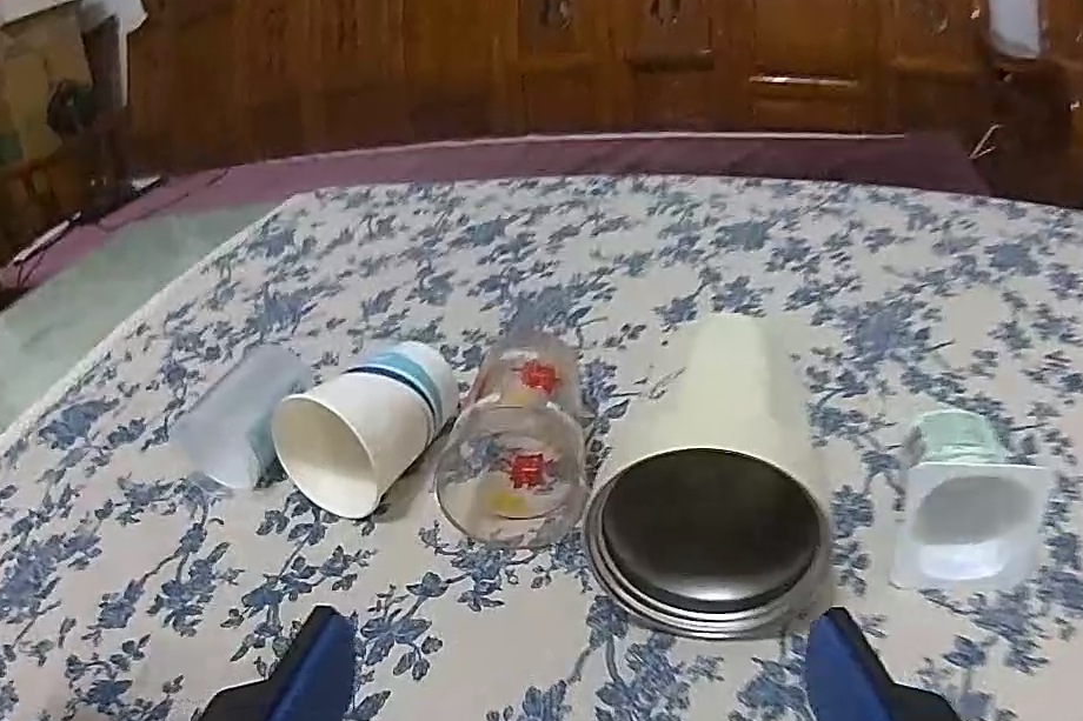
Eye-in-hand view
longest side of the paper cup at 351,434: 0.103 meters
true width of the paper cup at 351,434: 0.060 meters
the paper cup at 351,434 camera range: 0.338 meters
